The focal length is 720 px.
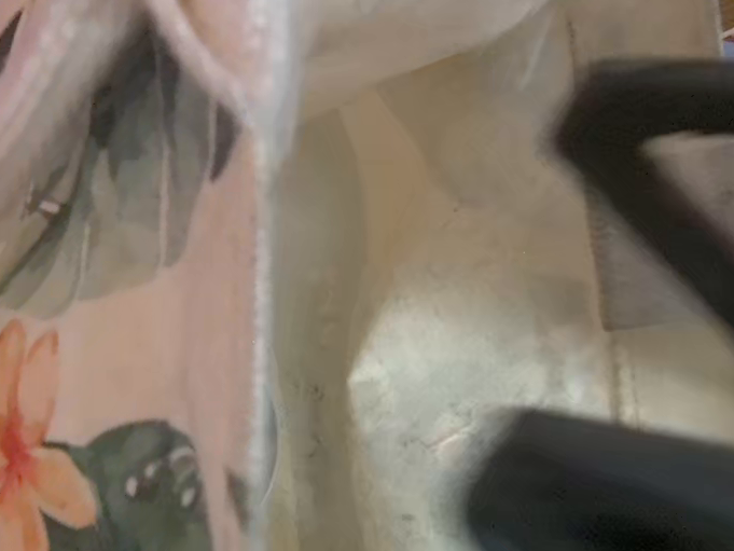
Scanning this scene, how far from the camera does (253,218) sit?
0.224 ft

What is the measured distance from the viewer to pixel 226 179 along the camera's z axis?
2.86 inches

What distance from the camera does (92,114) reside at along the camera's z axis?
9.5 centimetres

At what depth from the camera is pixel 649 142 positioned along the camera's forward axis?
0.421 feet

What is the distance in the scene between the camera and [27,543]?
99 millimetres

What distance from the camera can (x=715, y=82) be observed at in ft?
0.399

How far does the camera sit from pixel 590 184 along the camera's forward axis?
13.3cm

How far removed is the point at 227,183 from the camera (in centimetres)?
7.2
